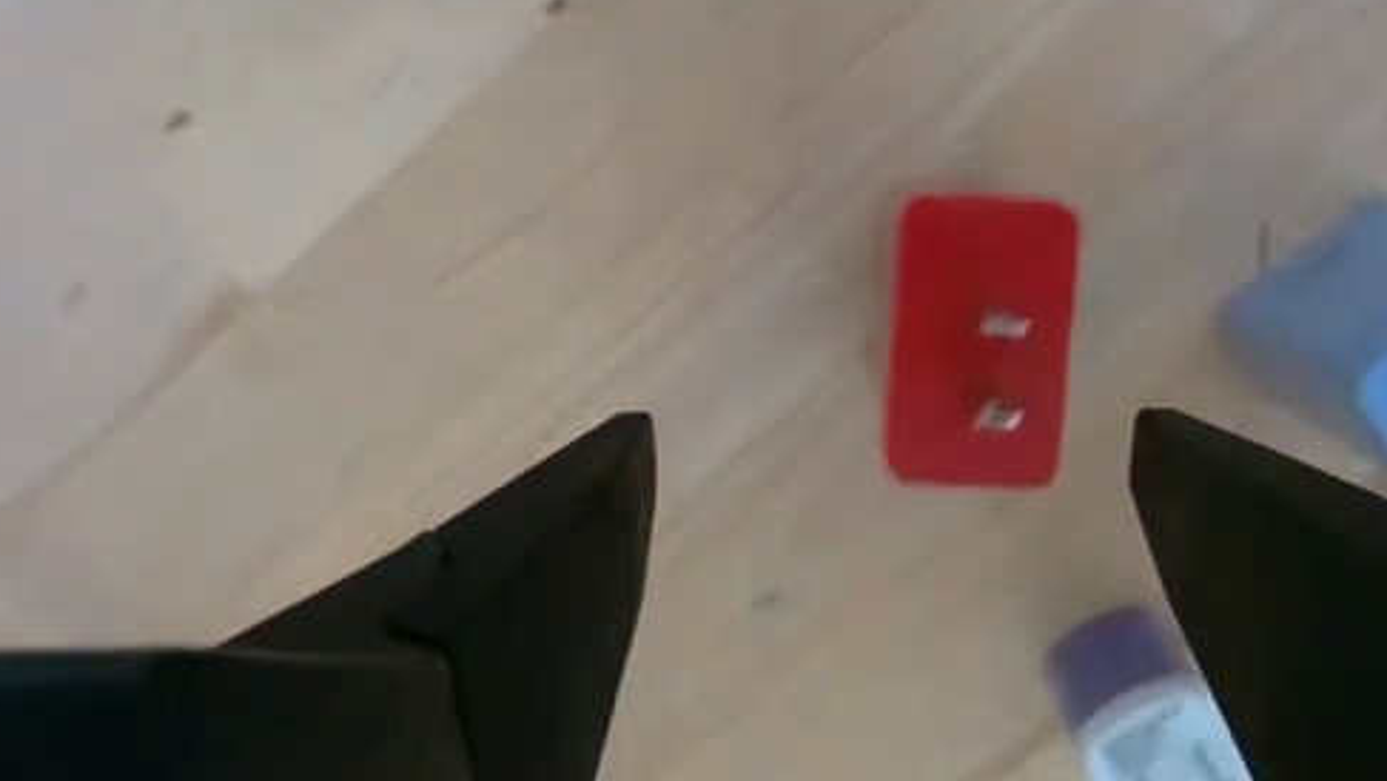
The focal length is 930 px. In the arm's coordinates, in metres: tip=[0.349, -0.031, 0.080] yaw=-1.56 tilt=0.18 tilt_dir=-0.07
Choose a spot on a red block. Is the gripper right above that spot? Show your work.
Red block: pixel (984, 295)
Going straight down, the gripper lands at: (849, 302)
Gap right in the picture: about 0.016 m
Gap up in the picture: about 0.012 m
Picture right, in the arm's axes = (cos(yaw), sin(yaw)) = (cos(-1.56), sin(-1.56)) = (0.011, -1.000)
Picture up, in the arm's axes = (-sin(yaw), cos(yaw)) = (1.000, 0.011)
Move = gap right * picture right + gap up * picture up = 0.016 * (0.011, -1.000) + 0.012 * (1.000, 0.011) = (0.012, -0.016) m
Target = tip + move = (0.349, -0.031) + (0.012, -0.016) = (0.361, -0.047) m
Distance to move = sqrt(0.012^2 + (-0.016)^2) = 0.02000 m
Lined up (within 0.02 m)? 0.02000 >= 0.02, so no
